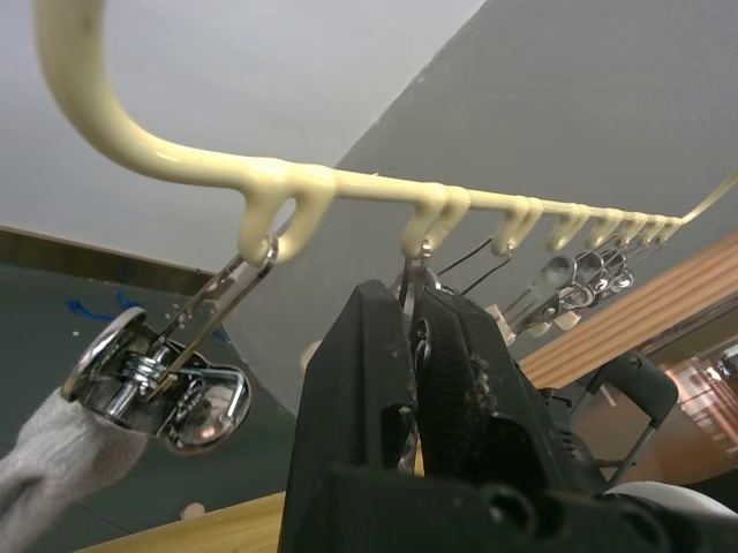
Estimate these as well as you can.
- Find the distance between point (241,188) and the camera. A rough figure will do.
- Approx. 3 in.
- Find the distance between point (76,99) and the camera. A rough figure will do.
- Approx. 3 in.
- Find the distance between point (268,165) and the camera. A rough figure will do.
- Approx. 3 in.
- Find the distance between point (439,93) and the camera. A rough figure will do.
- Approx. 34 in.
- Find the distance between point (400,334) and the camera. A rough figure will do.
- Approx. 3 in.
- Find the distance between point (524,381) and the camera. A rough figure will do.
- Approx. 3 in.
- How far would I have to move to get from point (482,423) to point (76,99) in a straight line? A rough figure will do.
- Approx. 3 in.
- Give the 3D distance separating point (524,381) and point (439,93). A rough figure will do.
- Approx. 35 in.
